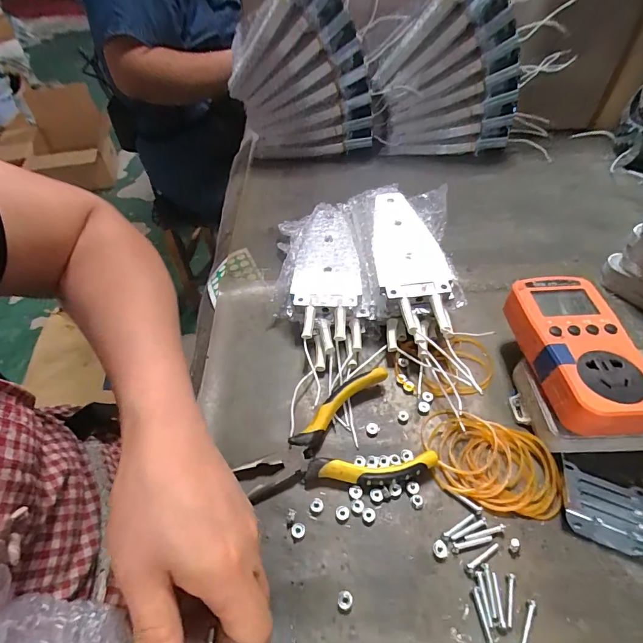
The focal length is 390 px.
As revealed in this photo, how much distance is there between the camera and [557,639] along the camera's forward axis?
0.737 ft

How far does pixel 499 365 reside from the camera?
34.6 cm

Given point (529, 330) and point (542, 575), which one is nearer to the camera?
point (542, 575)

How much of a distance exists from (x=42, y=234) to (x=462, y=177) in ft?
1.707

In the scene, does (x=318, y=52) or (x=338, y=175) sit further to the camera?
(x=338, y=175)

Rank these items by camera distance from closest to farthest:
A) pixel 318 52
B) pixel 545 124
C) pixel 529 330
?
pixel 529 330, pixel 318 52, pixel 545 124

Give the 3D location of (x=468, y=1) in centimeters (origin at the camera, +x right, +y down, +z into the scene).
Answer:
(17.2, -37.4, 45.5)

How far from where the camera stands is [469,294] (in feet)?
1.332

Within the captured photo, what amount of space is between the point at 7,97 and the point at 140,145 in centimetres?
166.5

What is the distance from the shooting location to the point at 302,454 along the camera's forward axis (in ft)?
0.944

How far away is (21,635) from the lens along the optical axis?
0.634 ft

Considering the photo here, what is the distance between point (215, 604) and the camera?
0.180 metres

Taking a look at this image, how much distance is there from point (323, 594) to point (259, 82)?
0.582 m

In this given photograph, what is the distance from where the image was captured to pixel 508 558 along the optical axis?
9.86 inches

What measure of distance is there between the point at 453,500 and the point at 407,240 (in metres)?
0.223

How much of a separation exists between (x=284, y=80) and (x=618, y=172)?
0.485 metres

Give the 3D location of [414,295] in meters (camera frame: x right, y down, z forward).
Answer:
(0.082, -0.023, 0.343)

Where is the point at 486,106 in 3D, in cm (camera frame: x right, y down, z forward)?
(22.6, -29.3, 53.0)

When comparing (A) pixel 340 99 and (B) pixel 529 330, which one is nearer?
(B) pixel 529 330

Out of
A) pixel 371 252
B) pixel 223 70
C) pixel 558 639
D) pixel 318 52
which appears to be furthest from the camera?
pixel 223 70

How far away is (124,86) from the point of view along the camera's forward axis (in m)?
0.780

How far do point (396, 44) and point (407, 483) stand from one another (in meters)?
0.527

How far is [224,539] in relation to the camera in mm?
184
